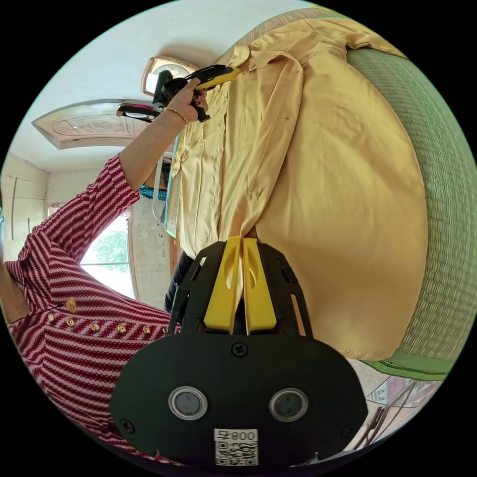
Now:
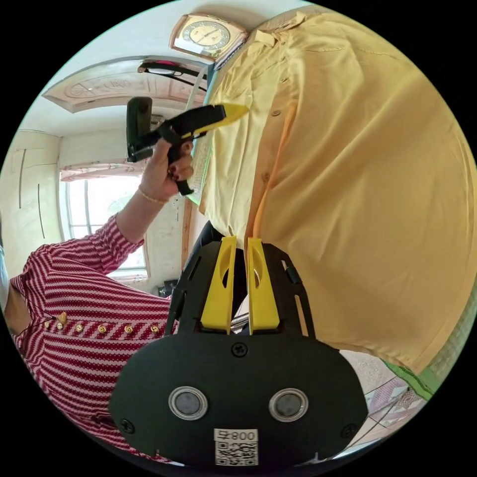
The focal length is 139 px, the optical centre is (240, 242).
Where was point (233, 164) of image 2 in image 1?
[193, 202]
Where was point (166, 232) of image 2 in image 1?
[154, 269]
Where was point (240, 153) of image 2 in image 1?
[197, 193]
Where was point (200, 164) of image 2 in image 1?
[174, 203]
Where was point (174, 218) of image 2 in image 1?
[160, 255]
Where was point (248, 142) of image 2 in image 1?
[201, 184]
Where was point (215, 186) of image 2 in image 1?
[183, 221]
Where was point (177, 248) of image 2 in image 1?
[166, 284]
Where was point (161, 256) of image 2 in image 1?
[151, 292]
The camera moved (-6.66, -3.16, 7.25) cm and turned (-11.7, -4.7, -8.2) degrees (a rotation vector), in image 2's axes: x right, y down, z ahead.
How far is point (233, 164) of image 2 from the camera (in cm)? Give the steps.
Match in image 1: (193, 202)
Lens distortion: too large to triangulate
Estimated depth ≈ 29.1 cm
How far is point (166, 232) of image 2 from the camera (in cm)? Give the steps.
Match in image 1: (154, 269)
Lens distortion: too large to triangulate
Estimated depth ≈ 266.9 cm
